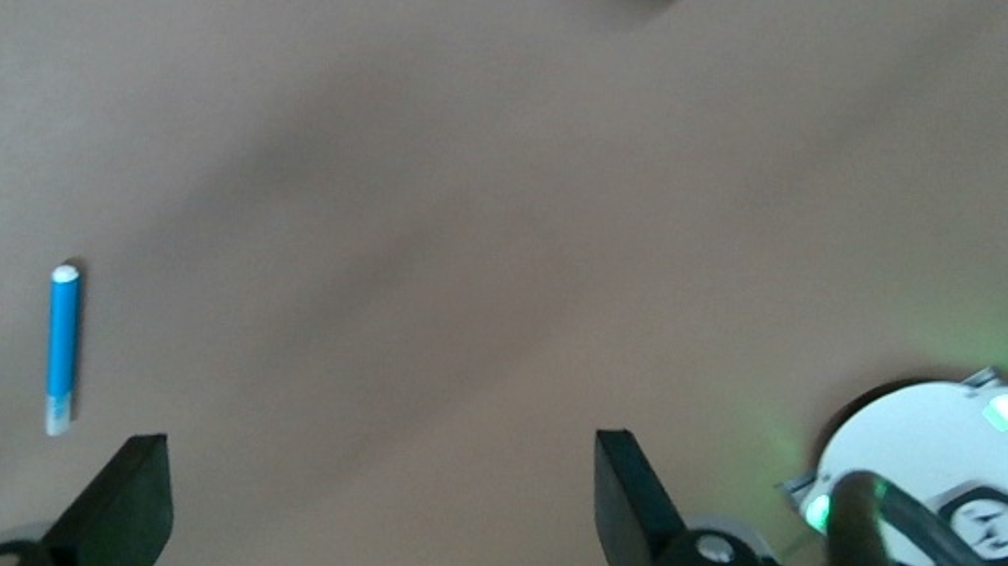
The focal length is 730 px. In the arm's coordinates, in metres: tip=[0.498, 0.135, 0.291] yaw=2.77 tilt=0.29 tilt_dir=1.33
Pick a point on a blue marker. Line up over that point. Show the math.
Blue marker: at (66, 281)
Where the gripper would land: (386, 88)
Error right in the picture ~ -0.206 m
Error up in the picture ~ -0.115 m
Picture right, in the arm's axes = (cos(yaw), sin(yaw)) = (cos(2.77), sin(2.77)) = (-0.932, 0.363)
Picture up, in the arm's axes = (-sin(yaw), cos(yaw)) = (-0.363, -0.932)
Move = error right * picture right + error up * picture up = -0.206 * (-0.932, 0.363) + (-0.115) * (-0.363, -0.932) = (0.234, 0.032) m
Goal = tip + move = (0.498, 0.135) + (0.234, 0.032) = (0.732, 0.167) m
Distance to move = sqrt(0.234**2 + 0.032**2) = 0.236 m
Lined up already (within 0.02 m)? 0.236 >= 0.02, so no
